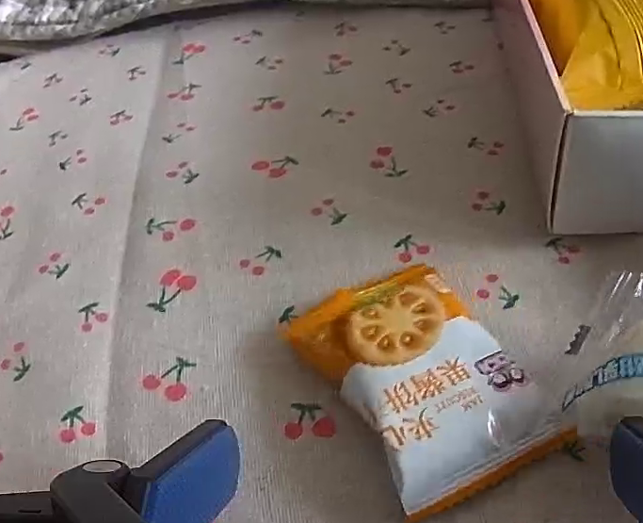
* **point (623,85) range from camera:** 21.4 centimeters
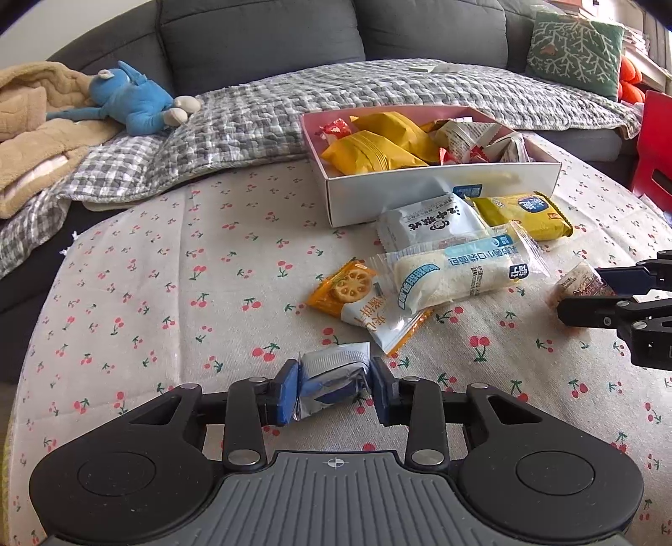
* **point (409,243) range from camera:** 21.9 centimeters
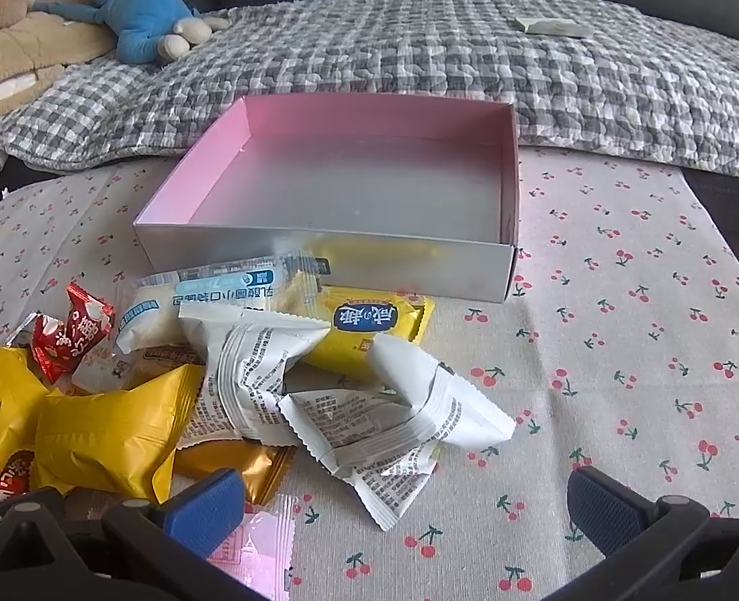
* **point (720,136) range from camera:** 39.5 centimeters
